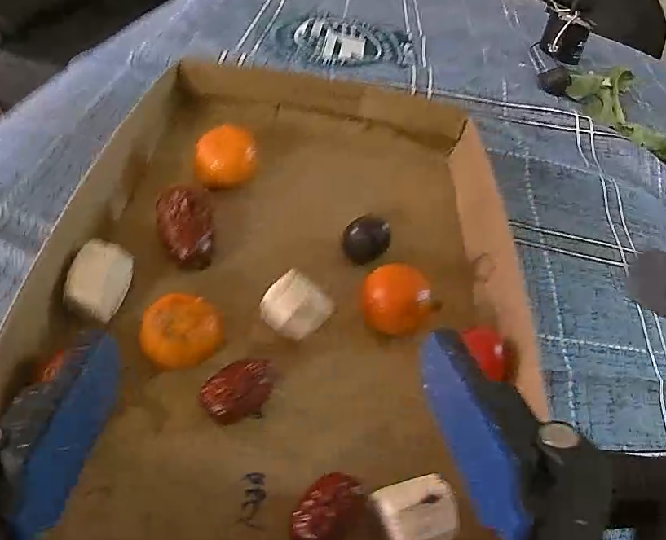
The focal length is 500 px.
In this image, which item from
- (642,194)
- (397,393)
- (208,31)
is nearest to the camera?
(397,393)

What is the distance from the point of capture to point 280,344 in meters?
0.221

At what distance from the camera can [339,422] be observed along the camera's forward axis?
20.3 centimetres

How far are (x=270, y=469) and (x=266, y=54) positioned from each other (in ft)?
1.133

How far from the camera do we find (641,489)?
6.9 centimetres

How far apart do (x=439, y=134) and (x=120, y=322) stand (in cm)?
24.1

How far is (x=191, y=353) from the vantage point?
0.191m

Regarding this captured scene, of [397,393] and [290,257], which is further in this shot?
[290,257]

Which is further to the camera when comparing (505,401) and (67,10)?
(67,10)

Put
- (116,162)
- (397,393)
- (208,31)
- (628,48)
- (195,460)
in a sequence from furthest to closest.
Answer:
(628,48)
(208,31)
(116,162)
(397,393)
(195,460)

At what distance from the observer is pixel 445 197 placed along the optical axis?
0.317 m

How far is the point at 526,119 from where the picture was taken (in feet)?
1.332

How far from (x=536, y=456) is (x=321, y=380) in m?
0.143

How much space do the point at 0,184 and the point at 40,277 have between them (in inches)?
4.02

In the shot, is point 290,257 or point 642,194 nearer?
point 290,257

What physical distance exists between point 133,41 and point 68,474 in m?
0.385

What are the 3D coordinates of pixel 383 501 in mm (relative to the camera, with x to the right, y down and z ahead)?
(19, 80, 159)

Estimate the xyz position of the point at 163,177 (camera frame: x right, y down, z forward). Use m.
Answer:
(-0.098, -0.052, 0.275)

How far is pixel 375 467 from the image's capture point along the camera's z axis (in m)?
0.193

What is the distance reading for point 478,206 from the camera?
288 millimetres

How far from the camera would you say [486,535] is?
7.11 inches

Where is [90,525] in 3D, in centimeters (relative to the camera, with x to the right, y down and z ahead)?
(-8.3, 9.7, 15.1)

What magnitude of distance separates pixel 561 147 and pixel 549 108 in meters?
0.052
